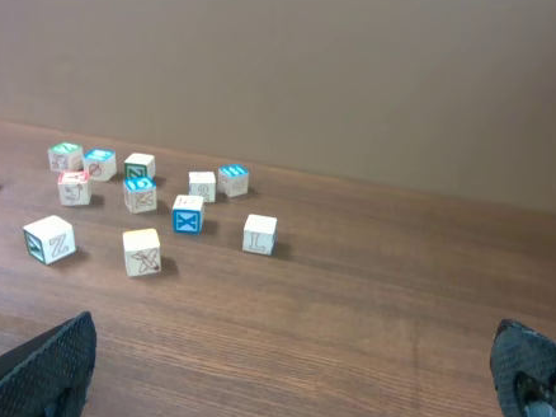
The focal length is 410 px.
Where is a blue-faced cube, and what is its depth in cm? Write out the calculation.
Location: (187, 209)
Edge pixels: (188, 196), (188, 233)
Size in pixels = 233 - 196 = 37 px
True size ~ 4.0 cm
Distance = focal length * true size / size in pixels = 410 * 4.0 / 37 = 44.3 cm
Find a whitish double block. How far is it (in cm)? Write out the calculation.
Location: (48, 233)
Edge pixels: (27, 248), (73, 230)
Size in pixels = sqrt((73 - 27)**2 + (248 - 230)**2) = 49 px
True size ~ 4.4 cm
Distance = focal length * true size / size in pixels = 410 * 4.4 / 49 = 36.8 cm
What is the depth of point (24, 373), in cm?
7.0
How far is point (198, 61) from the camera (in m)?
0.596
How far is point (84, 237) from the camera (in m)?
0.419
